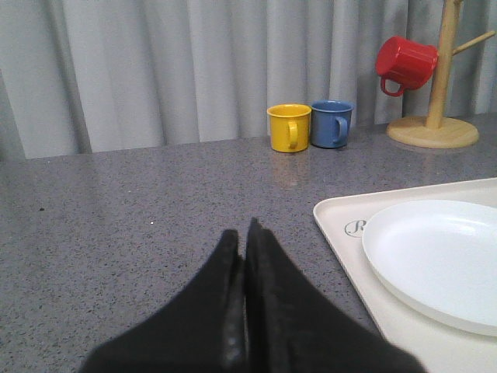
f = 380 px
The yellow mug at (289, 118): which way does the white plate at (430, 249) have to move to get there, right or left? left
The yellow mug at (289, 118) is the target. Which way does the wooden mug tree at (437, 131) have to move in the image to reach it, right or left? left
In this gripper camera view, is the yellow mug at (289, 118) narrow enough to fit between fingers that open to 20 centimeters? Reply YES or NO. YES
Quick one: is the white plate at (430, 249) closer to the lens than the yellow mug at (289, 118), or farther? closer
